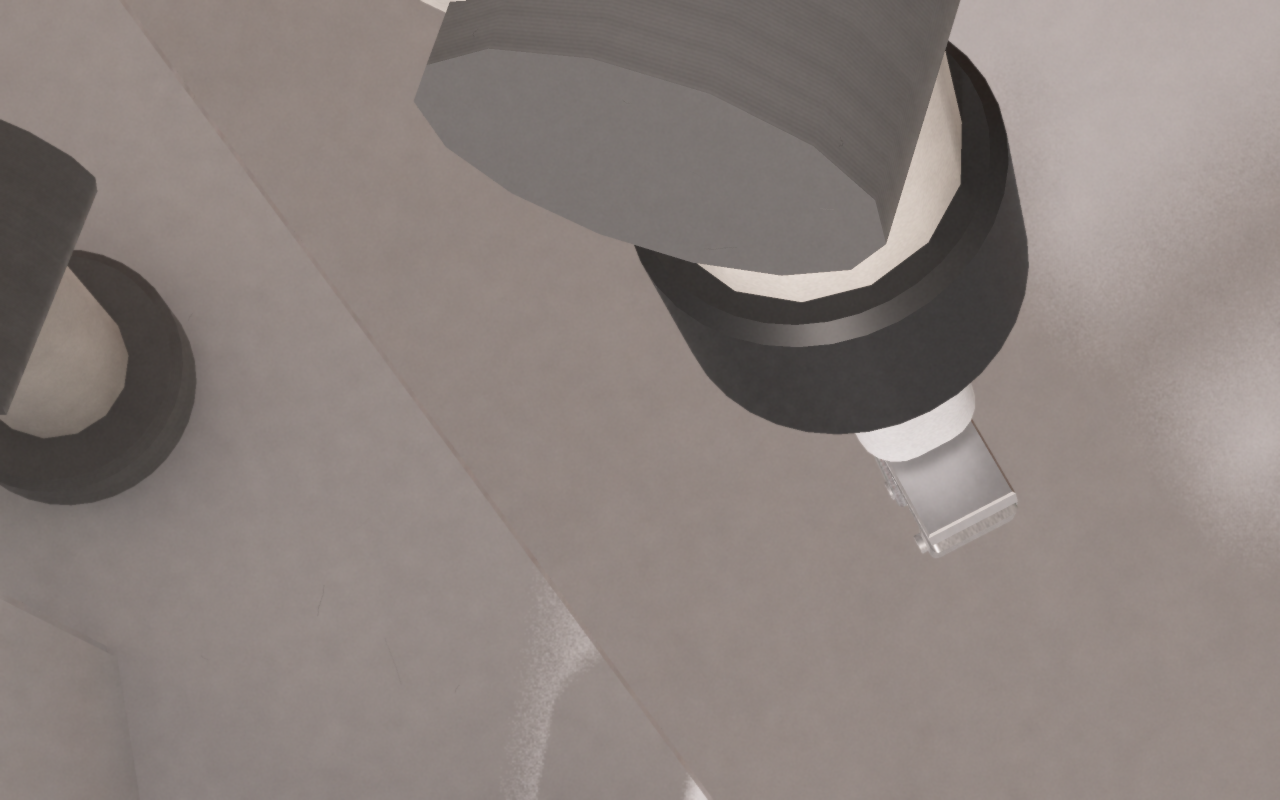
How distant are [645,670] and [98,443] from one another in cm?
78.1

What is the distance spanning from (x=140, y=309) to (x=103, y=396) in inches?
1.66

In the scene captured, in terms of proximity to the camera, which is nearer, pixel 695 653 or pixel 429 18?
pixel 695 653

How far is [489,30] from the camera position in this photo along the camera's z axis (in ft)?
0.931

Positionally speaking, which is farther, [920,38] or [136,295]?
[136,295]

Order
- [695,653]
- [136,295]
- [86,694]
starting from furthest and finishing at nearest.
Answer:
1. [695,653]
2. [136,295]
3. [86,694]

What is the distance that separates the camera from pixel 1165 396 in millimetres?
1571

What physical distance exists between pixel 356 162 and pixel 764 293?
4.173 ft

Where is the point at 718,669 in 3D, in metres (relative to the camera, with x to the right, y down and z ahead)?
(0.058, 0.200, 1.515)

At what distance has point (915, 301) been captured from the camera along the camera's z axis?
365mm

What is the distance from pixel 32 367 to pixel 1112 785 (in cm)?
101.4

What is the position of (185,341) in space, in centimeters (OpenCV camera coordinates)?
(-18.2, -2.3, 81.5)

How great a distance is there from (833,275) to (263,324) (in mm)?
509

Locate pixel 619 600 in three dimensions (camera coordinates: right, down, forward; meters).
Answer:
(-0.015, 0.150, 1.527)

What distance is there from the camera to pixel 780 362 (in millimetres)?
377

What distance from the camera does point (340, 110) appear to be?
1617 millimetres

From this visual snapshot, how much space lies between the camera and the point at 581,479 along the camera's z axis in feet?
5.080

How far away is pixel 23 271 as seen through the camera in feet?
2.101

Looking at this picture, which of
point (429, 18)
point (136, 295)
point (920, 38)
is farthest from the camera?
point (429, 18)

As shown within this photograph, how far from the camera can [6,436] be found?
0.786m

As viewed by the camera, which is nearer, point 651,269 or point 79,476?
point 651,269

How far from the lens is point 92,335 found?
0.741 m

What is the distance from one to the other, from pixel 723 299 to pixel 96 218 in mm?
532
